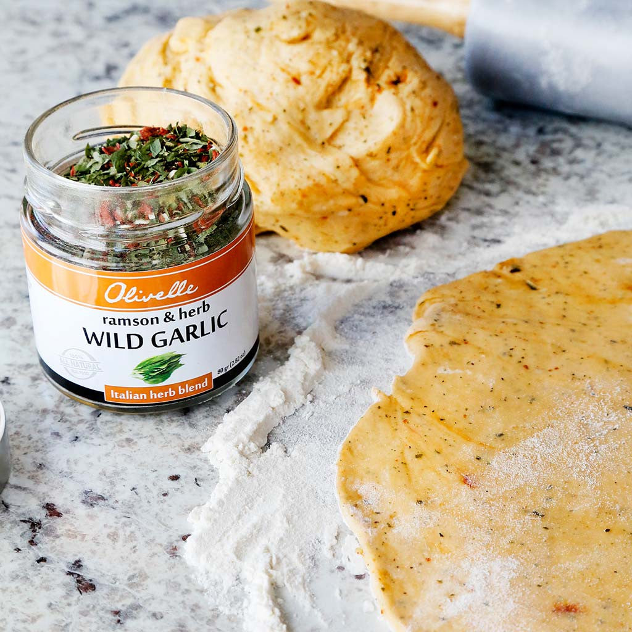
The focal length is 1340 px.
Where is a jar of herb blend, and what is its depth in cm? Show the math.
Pixel: (139, 249)
Edges: (124, 87), (155, 409)
Span in pixels = sqrt((155 - 124)^2 + (409 - 87)^2) = 323 px
Real span ≈ 10.0 cm
Distance = focal length * real span / span in pixels = 1340 * 10.0 / 323 = 41.5 cm
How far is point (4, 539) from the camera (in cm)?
40.3
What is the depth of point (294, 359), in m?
0.46
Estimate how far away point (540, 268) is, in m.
0.49
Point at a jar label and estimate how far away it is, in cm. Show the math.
Pixel: (146, 324)
Edges: (34, 332), (256, 318)
Span in pixels = sqrt((256 - 34)^2 + (332 - 318)^2) = 222 px
Real span ≈ 6.9 cm
Distance = focal length * real span / span in pixels = 1340 * 6.9 / 222 = 41.6 cm
